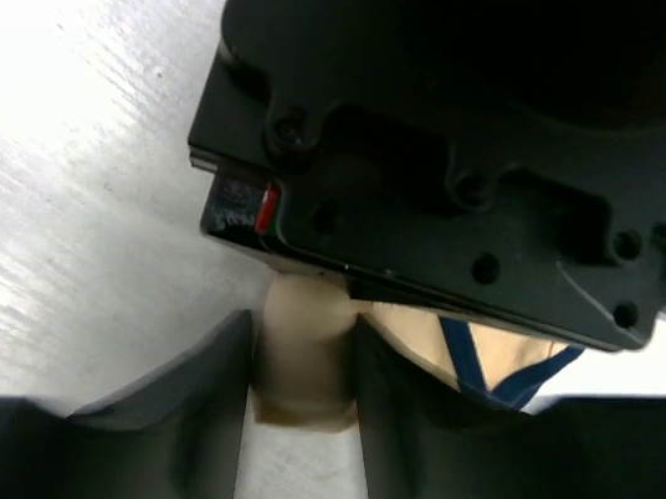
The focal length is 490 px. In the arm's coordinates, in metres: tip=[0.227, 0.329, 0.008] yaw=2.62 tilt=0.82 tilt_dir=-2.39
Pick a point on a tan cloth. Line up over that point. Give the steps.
Tan cloth: pixel (310, 315)
Spot straight below the gripper: (291, 304)
Error right in the image ≈ 0.000 m
Error up in the image ≈ 0.001 m
Image right, in the arm's axes = (cos(yaw), sin(yaw)) = (cos(2.62), sin(2.62)) = (-0.867, 0.498)
Image up, in the arm's axes = (-sin(yaw), cos(yaw)) = (-0.498, -0.867)
Move = error right × image right + error up × image up = 0.000 × (-0.867, 0.498) + 0.001 × (-0.498, -0.867) = (0.000, -0.001) m
Target = tip + move = (0.227, 0.329) + (0.000, -0.001) = (0.227, 0.328) m
Distance to move = √(0.000² + (-0.001)²) = 0.001 m
Lined up already (within 0.02 m)? 0.001 < 0.02, so yes
